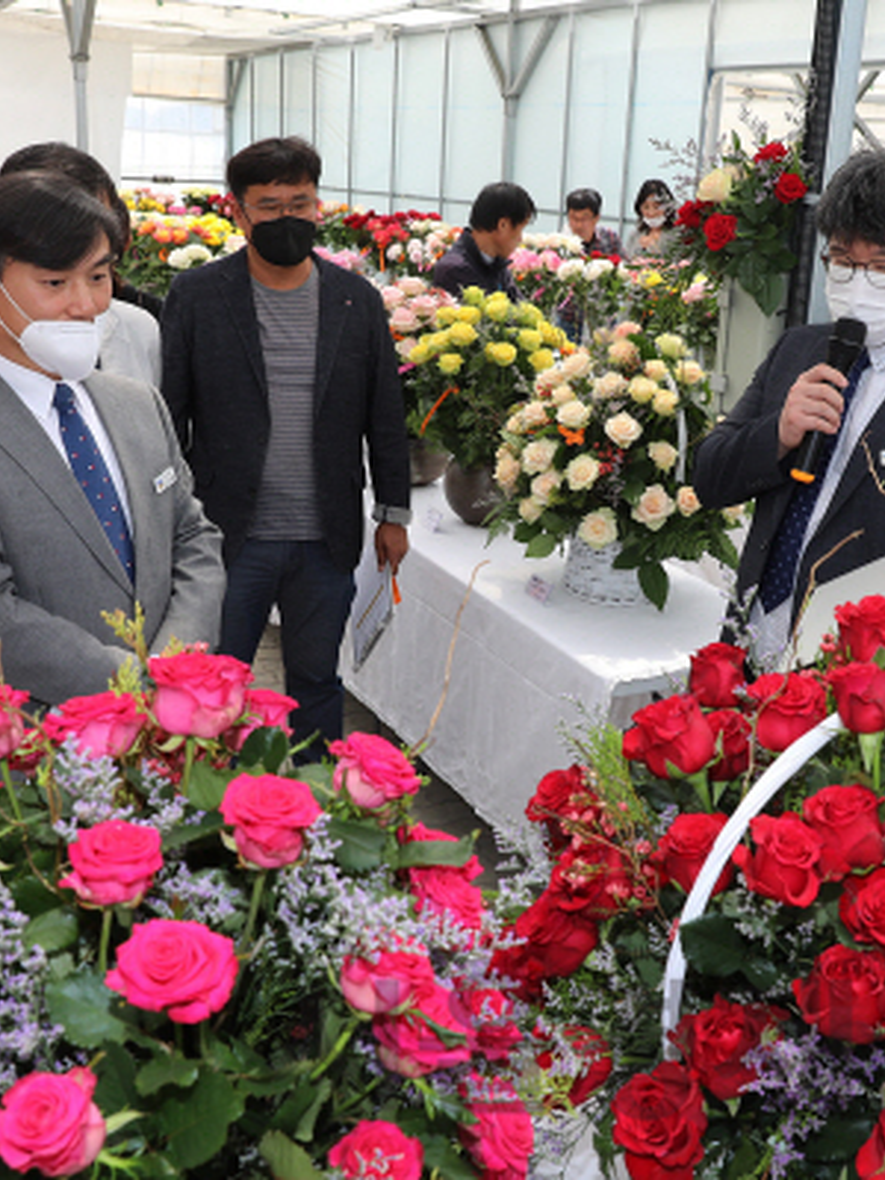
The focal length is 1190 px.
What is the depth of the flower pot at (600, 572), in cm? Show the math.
Edges: (562, 577), (638, 577)
Actual span ≈ 17.9 cm
Apparent span = 638 − 562 = 76 px
Distance from the camera = focal length × actual span / apparent span = 1190 × 17.9 / 76 = 280.3 cm
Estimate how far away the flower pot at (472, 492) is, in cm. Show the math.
Edges: (472, 466), (472, 526)
Actual span ≈ 16.6 cm
Apparent span = 526 − 466 = 60 px
Distance from the camera = focal length × actual span / apparent span = 1190 × 16.6 / 60 = 329.2 cm
